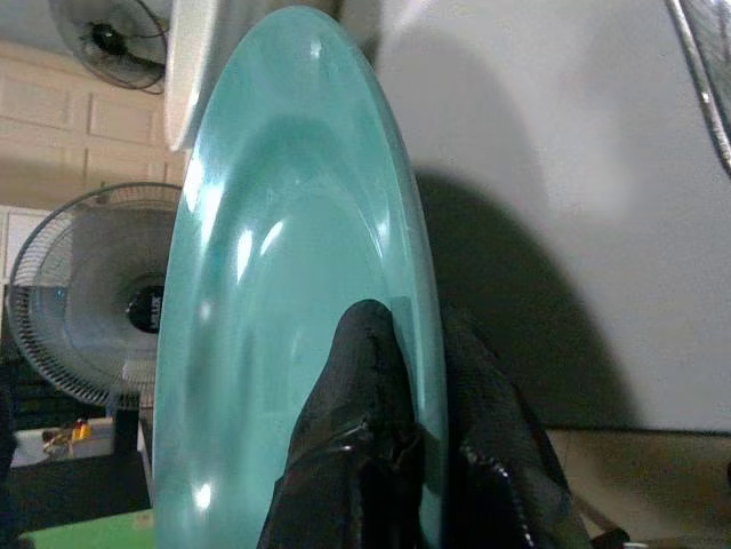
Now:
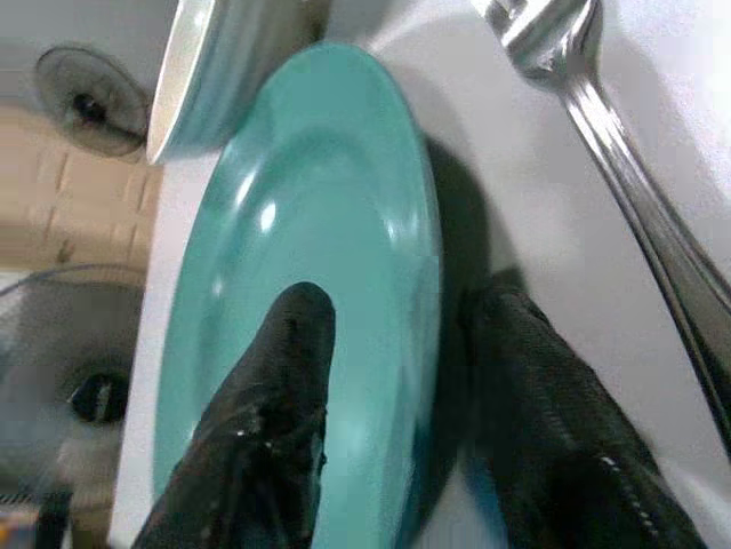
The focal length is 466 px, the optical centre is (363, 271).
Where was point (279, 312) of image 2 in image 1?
on the gripper
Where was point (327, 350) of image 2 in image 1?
on the gripper
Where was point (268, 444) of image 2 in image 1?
on the gripper
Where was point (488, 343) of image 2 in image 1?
on the gripper
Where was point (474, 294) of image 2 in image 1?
on the gripper
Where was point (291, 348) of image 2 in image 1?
on the gripper
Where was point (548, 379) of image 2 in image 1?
on the gripper
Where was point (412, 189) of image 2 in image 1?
moved
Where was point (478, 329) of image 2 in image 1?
on the gripper
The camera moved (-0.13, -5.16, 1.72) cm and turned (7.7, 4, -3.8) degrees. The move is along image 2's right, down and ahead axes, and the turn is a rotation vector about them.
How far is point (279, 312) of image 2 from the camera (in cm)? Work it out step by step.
Same point in image 1: it moves with the camera, so can't triangulate
Depth by eye ≈ 8.7 cm
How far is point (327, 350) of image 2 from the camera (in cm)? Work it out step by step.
Same point in image 1: it moves with the camera, so can't triangulate
Depth by eye ≈ 8.7 cm
